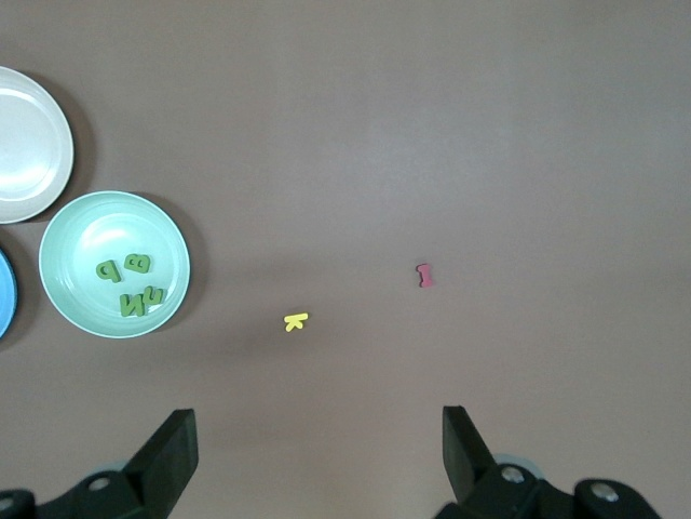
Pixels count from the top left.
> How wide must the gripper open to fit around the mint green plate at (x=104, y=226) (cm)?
19.6 centimetres
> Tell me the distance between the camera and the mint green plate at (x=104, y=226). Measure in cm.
56.5 centimetres
